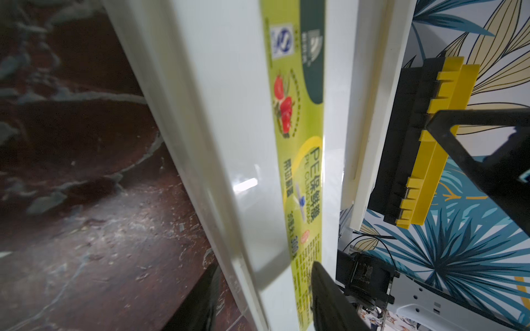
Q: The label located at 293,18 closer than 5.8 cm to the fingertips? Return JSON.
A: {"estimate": false}
